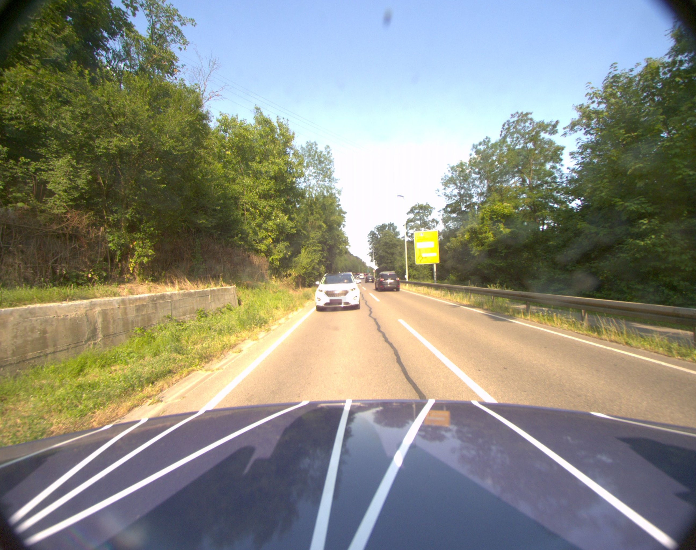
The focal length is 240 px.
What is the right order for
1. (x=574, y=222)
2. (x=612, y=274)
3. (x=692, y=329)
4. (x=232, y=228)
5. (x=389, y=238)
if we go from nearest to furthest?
(x=692, y=329), (x=612, y=274), (x=574, y=222), (x=232, y=228), (x=389, y=238)

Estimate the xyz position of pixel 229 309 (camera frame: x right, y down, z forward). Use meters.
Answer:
(-4.58, 1.23, 9.36)

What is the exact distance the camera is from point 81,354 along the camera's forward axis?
166 inches

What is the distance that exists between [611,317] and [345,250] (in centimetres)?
3389

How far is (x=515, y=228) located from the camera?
15391 millimetres

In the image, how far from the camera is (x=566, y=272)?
11.7 m

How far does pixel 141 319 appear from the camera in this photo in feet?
17.9

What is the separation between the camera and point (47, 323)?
381cm

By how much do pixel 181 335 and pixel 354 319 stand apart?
5.23 metres

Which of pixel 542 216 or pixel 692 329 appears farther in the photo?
pixel 542 216

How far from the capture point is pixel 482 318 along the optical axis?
27.9 feet

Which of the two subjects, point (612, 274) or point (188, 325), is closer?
point (188, 325)

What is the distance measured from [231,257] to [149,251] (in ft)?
14.1

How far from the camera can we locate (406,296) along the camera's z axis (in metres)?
16.9

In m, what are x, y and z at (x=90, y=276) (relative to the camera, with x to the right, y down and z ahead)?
(-6.87, -0.04, 6.48)

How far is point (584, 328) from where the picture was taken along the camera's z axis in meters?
6.47

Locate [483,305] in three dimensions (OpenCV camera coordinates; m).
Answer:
(5.74, 1.18, 10.49)

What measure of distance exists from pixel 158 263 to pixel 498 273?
18.9 metres

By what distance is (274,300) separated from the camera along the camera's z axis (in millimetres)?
13093

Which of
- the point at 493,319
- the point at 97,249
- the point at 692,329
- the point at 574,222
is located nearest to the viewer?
the point at 692,329

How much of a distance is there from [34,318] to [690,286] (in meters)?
15.3

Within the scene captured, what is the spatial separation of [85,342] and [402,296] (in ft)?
49.4
